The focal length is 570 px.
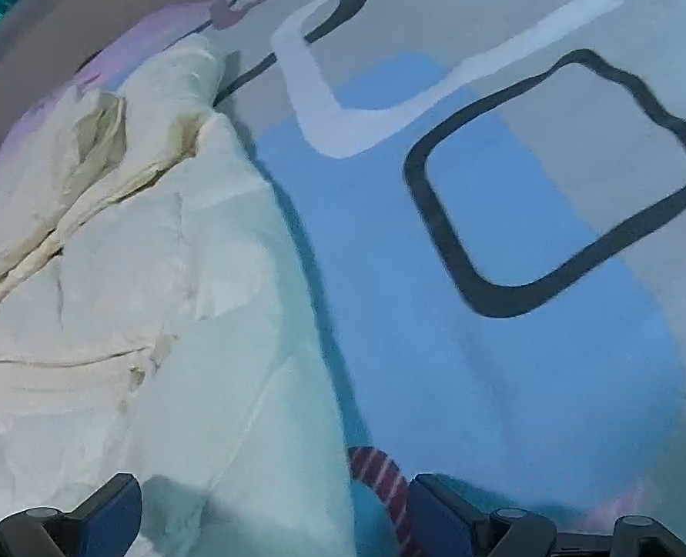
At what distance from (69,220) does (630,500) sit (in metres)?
0.338

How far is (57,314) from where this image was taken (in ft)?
0.920

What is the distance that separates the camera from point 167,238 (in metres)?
0.267

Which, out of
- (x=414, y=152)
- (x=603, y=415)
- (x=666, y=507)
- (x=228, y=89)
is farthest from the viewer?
(x=228, y=89)

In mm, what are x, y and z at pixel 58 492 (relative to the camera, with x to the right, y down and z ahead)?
(-109, 81, 190)

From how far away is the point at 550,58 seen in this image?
242 mm

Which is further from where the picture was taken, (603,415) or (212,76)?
(212,76)

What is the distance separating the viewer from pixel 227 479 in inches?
5.73

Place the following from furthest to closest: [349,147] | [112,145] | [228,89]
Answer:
1. [228,89]
2. [112,145]
3. [349,147]

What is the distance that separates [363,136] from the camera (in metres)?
0.276

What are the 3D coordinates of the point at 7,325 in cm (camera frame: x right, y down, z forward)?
(-19.7, 2.4, 29.7)

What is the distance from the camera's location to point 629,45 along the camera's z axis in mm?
221

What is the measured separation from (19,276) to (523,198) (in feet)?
1.056

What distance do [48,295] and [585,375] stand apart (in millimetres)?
276

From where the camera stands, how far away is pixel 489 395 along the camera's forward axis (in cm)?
15.9

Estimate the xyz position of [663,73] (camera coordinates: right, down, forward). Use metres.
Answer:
(0.133, -0.087, 0.200)

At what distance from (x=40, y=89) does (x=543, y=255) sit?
2.101 meters

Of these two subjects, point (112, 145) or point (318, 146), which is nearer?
point (318, 146)

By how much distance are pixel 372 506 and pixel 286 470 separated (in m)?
0.030

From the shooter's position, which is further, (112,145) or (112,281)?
(112,145)

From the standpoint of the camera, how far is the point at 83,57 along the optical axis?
1794 mm

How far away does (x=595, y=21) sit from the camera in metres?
0.244

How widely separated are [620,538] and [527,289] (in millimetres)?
102
